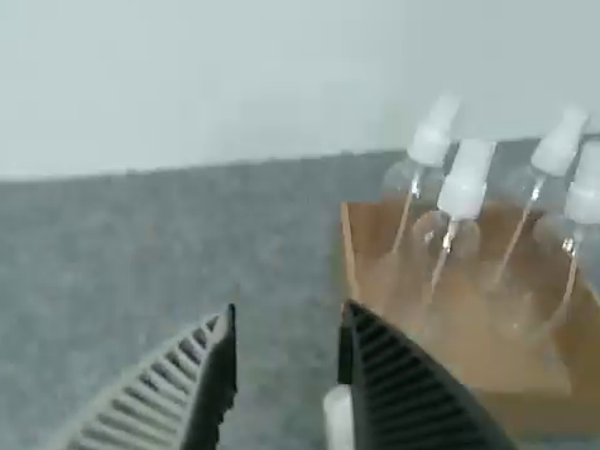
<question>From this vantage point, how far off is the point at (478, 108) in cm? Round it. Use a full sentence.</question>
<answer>The camera depth at the point at (478, 108) is 64 centimeters.</answer>
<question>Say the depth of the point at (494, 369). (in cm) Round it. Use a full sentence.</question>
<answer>In camera coordinates, the point at (494, 369) has a depth of 42 centimeters.</answer>
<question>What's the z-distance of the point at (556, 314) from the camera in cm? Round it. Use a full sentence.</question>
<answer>The distance between the lens and the point at (556, 314) is 44 centimeters.</answer>
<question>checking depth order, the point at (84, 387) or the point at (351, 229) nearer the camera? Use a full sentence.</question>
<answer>In the depth comparison of the point at (84, 387) and the point at (351, 229), the closer one is the point at (84, 387).</answer>
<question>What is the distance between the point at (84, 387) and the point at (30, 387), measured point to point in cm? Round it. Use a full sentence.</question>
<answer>The distance from the point at (84, 387) to the point at (30, 387) is 3 centimeters.</answer>
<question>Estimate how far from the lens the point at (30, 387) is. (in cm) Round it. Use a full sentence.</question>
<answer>Seen from the camera, the point at (30, 387) lies at a depth of 37 centimeters.</answer>
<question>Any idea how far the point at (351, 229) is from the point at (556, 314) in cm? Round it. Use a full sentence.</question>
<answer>The straight-line distance between the point at (351, 229) and the point at (556, 314) is 17 centimeters.</answer>
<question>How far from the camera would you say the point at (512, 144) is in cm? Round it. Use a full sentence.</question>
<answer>Looking through the camera, the point at (512, 144) is about 66 centimeters away.</answer>
